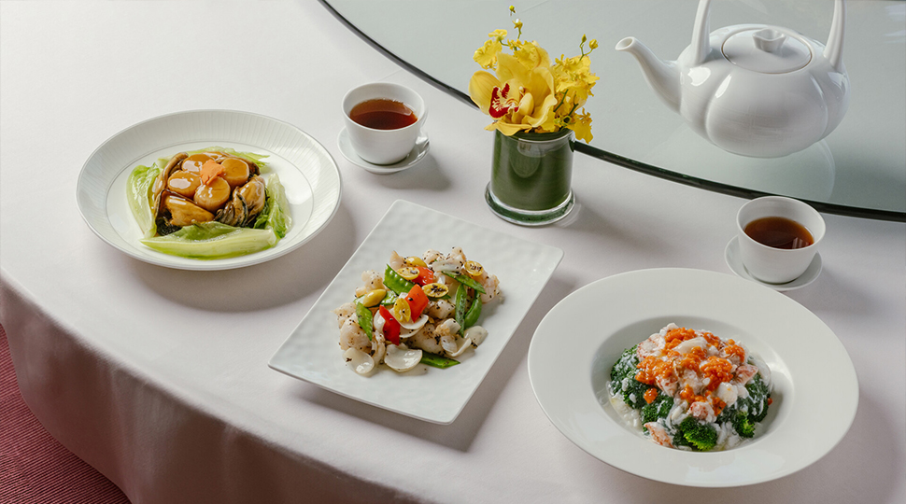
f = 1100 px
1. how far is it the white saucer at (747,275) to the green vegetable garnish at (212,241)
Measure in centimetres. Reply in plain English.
Somewhere around 49.8 centimetres.
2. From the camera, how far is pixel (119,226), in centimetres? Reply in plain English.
Looks like 104.7 centimetres.
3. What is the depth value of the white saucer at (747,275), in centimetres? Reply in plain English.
It's 102.5 centimetres away.
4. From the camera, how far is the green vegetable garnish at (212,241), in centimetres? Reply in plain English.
About 101.7 centimetres.
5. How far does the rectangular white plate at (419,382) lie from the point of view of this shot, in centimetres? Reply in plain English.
Approximately 91.4 centimetres.
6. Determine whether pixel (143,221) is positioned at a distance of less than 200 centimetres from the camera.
Yes.
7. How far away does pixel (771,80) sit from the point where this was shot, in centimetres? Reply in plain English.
99.0 centimetres, roughly.
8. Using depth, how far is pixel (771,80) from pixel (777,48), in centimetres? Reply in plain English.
Around 3.9 centimetres, point to point.
